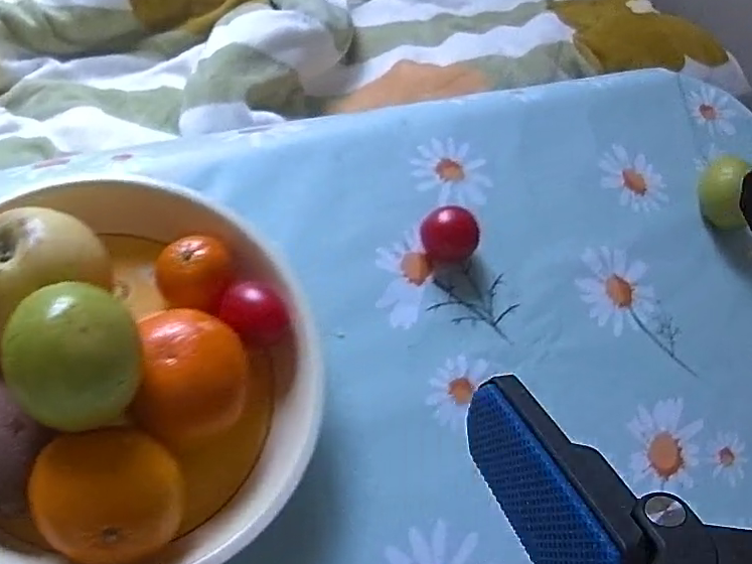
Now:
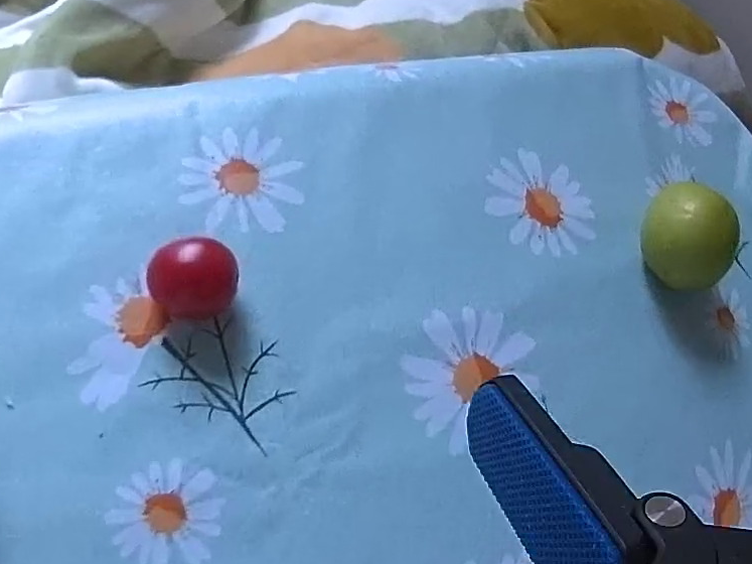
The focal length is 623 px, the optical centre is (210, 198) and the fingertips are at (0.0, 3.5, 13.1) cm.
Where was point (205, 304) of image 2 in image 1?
[461, 251]
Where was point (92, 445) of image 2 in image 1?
[405, 354]
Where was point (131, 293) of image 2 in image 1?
[404, 250]
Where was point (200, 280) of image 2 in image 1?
[456, 235]
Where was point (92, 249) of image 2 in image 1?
[368, 223]
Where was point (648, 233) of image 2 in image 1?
[702, 193]
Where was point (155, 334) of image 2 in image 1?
[427, 276]
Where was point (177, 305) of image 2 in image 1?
[445, 252]
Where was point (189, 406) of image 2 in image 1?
[460, 320]
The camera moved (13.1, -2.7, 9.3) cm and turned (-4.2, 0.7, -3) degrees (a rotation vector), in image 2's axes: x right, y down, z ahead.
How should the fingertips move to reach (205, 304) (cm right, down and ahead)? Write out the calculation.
Match in image 1: (461, 251)
Lens distortion: too large to triangulate
Depth ~ 21.9 cm
Right of the camera = (x - centre x) * depth / focal length = (205 - 210) * 21.9 / 623 = -0.2 cm
Down from the camera = (y - centre y) * depth / focal length = (304 - 198) * 21.9 / 623 = 3.7 cm
Offset = (right, down, depth) - fingertips = (-0.2, 3.7, 21.9) - (0.0, 3.5, 13.1) = (-0.2, 0.2, 8.8) cm
Between the fingers? no
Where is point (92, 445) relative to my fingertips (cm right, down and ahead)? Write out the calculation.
Match in image 1: (405, 354)
Lens distortion: too large to triangulate
Depth ~ 20.4 cm
Right of the camera ~ -4.2 cm
Down from the camera ~ 8.7 cm
Offset = (right, down, depth) - fingertips = (-4.2, 8.7, 20.4) - (0.0, 3.5, 13.1) = (-4.2, 5.2, 7.3) cm
Between the fingers? no
